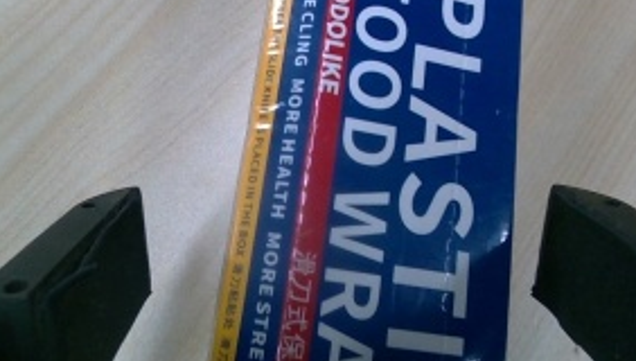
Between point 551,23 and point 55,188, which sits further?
point 551,23

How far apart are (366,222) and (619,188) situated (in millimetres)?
104

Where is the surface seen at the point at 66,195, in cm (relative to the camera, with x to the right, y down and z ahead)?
(-7.0, 0.4, 13.2)

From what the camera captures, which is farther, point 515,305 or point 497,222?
point 515,305

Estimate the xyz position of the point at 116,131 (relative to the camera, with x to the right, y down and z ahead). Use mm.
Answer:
(-58, -14, 137)

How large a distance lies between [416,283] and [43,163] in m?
0.107

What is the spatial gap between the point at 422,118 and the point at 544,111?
0.258ft

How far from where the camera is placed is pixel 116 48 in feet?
0.464

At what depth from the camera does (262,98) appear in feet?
0.289

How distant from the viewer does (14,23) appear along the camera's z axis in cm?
13.9

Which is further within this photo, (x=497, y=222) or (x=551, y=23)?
(x=551, y=23)

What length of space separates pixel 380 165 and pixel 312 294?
2.5 centimetres

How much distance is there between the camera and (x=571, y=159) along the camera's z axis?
0.149 metres

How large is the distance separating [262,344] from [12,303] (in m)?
0.037

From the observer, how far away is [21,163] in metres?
0.132

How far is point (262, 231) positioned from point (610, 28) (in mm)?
140

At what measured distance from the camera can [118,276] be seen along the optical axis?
82 millimetres

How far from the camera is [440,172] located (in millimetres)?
89

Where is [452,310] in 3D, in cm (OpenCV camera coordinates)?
(2.3, 2.2, 8.5)

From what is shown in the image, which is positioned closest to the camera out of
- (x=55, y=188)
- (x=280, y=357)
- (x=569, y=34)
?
(x=280, y=357)

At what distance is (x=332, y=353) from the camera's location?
7.9 cm

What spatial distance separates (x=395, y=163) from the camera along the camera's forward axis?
8.8 cm

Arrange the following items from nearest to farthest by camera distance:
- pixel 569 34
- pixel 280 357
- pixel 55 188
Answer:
1. pixel 280 357
2. pixel 55 188
3. pixel 569 34
